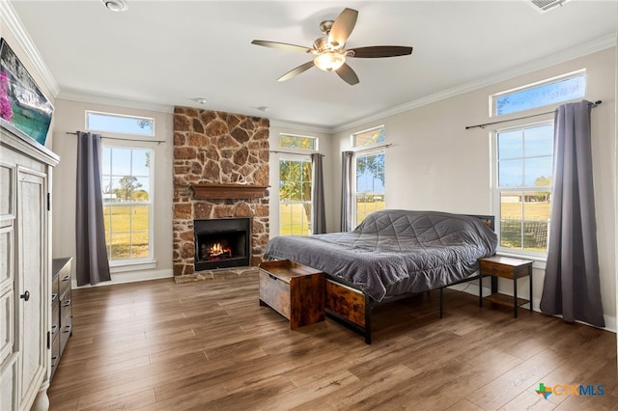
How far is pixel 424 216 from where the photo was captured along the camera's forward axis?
4.36 meters

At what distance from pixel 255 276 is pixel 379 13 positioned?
163 inches

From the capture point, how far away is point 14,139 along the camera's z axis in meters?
1.19

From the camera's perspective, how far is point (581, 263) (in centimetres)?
308

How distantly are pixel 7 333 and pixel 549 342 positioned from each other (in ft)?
12.2

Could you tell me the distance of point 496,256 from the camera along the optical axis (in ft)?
12.5

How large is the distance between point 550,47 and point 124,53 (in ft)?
14.6

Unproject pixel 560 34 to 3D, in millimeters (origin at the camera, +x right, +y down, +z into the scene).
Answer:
(2377, -1620, 2898)

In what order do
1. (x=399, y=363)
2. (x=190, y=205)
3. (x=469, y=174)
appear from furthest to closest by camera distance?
(x=190, y=205) > (x=469, y=174) > (x=399, y=363)

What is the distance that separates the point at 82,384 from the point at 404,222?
394cm

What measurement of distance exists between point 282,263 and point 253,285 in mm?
1126

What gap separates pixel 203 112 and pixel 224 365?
4247mm

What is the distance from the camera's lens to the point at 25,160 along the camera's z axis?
138cm

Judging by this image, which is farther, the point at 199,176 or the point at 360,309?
the point at 199,176

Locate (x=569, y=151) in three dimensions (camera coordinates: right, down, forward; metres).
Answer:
(2.65, -0.54, 3.12)

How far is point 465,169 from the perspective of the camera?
4254 mm

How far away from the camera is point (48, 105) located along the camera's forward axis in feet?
10.4

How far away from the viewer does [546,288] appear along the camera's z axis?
10.9 ft

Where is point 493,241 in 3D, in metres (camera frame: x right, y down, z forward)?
(2.29, 0.45, 3.81)

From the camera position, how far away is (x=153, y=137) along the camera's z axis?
198 inches

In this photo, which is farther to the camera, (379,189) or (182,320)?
(379,189)

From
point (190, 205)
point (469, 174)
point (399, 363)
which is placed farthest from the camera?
point (190, 205)

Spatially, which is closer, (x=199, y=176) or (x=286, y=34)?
(x=286, y=34)
